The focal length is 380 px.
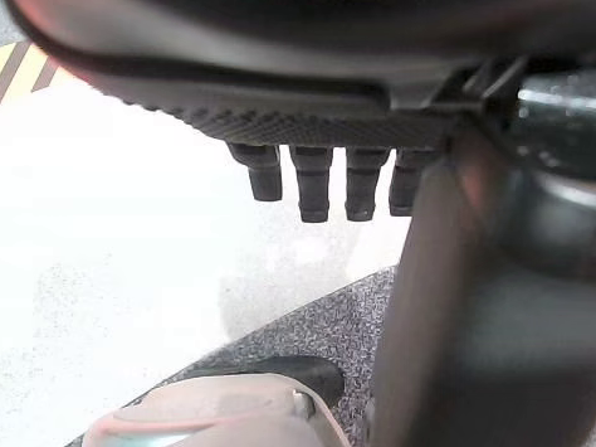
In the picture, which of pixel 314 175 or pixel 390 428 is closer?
pixel 390 428

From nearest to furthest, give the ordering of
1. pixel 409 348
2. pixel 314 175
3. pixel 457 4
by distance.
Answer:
1. pixel 457 4
2. pixel 409 348
3. pixel 314 175

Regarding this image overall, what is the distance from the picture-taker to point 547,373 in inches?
2.37

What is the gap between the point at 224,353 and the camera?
504mm

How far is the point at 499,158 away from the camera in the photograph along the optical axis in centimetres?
5.6

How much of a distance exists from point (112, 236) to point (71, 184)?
0.310ft

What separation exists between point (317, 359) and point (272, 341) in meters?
0.07

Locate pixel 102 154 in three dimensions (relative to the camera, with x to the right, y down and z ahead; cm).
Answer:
(-27.2, -9.6, 57.5)

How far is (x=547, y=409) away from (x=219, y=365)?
1.592ft

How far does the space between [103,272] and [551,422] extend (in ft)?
1.82

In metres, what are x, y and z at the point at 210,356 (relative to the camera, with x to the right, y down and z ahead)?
(-0.111, 0.174, 0.503)

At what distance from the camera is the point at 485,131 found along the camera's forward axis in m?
0.06

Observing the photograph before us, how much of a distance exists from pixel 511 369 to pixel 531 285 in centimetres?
1.8

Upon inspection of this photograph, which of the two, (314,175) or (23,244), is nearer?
(314,175)

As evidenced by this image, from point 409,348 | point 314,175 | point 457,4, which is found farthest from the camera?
point 314,175

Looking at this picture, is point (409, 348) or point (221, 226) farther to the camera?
point (221, 226)

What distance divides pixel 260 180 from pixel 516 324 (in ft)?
0.58

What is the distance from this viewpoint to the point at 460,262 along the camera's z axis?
6.2 cm

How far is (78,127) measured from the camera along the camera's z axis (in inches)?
23.01

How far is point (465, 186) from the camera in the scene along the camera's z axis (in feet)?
0.20

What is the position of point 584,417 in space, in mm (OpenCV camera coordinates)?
(50, 34, 61)

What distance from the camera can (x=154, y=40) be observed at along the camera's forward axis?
0.06 m

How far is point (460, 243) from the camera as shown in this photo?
0.06m
